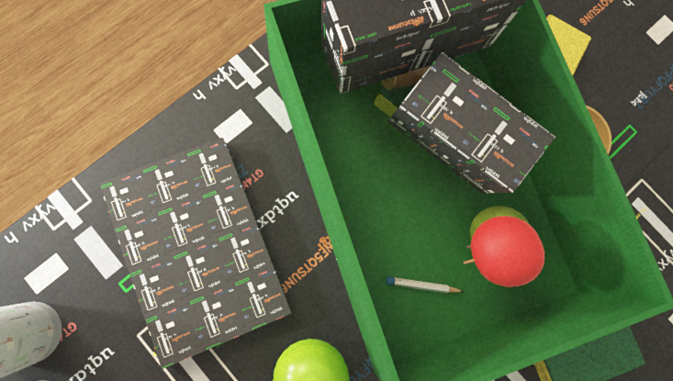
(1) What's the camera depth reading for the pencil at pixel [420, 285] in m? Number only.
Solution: 0.468
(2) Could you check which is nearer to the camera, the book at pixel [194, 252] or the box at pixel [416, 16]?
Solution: box
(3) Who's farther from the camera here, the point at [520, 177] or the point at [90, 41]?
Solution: point at [90, 41]
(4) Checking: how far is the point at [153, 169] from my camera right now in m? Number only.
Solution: 0.444
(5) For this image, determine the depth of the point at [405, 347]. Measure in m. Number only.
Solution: 0.464
